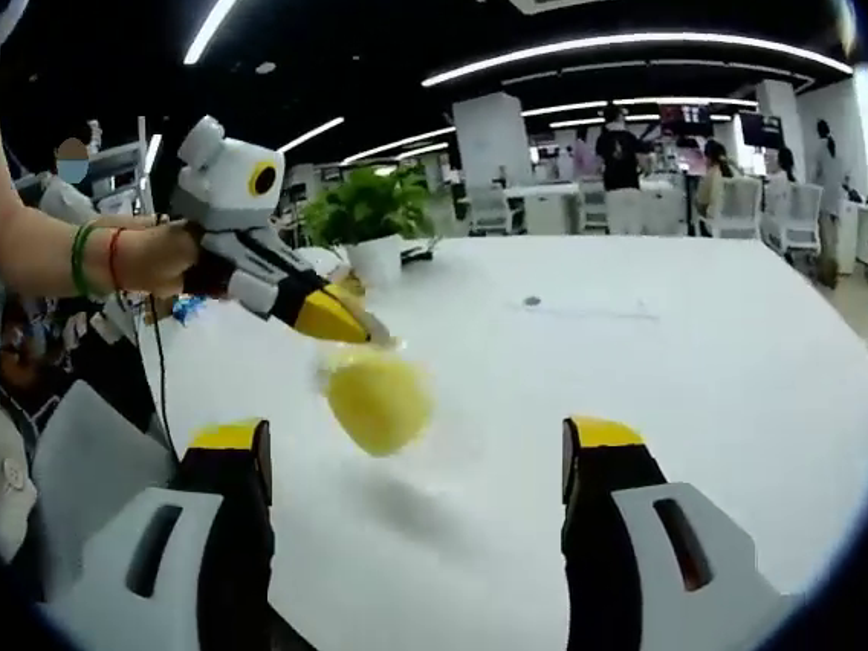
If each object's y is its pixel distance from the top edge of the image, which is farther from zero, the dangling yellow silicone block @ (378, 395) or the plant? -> the dangling yellow silicone block
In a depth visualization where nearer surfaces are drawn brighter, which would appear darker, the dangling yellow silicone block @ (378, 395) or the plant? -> the plant
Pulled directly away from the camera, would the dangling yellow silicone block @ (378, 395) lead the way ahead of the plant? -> no
